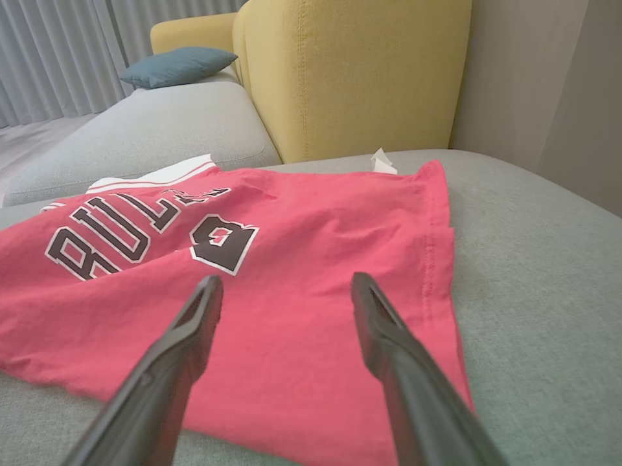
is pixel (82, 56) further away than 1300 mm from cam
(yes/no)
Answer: Yes.
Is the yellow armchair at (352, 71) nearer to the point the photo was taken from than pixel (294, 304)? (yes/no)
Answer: No.
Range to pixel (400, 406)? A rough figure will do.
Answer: Maybe 7 cm.
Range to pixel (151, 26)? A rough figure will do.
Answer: 302 cm.
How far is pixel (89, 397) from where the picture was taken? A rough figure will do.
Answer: Close to 15 cm.
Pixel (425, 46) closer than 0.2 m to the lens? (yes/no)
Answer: No.
